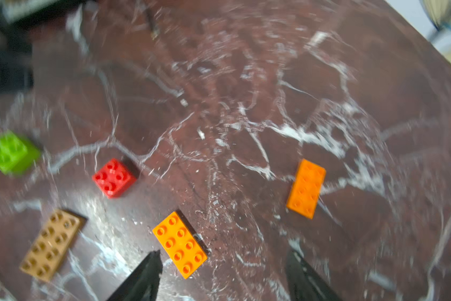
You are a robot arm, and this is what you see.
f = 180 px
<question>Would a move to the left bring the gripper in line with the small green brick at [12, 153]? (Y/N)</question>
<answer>Y</answer>
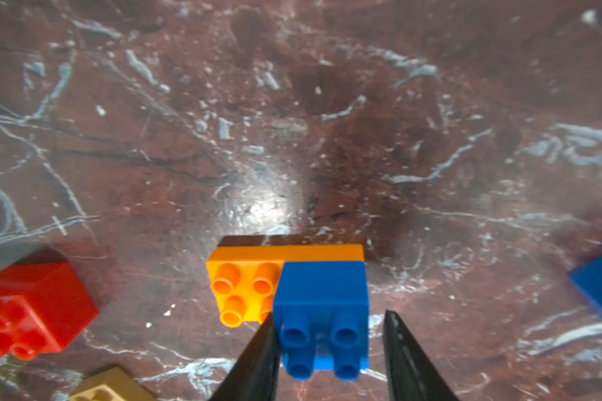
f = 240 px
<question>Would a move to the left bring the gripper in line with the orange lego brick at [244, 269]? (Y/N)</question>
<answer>Y</answer>
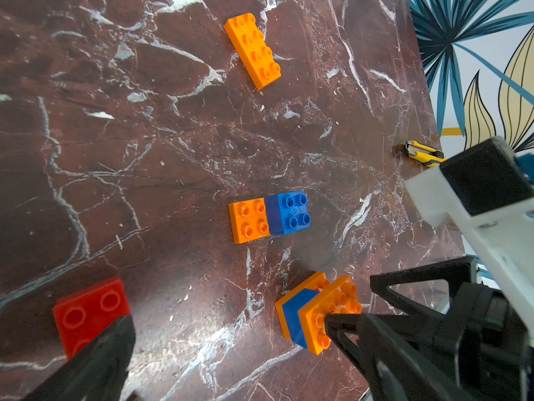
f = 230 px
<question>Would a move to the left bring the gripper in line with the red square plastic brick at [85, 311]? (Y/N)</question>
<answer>Y</answer>
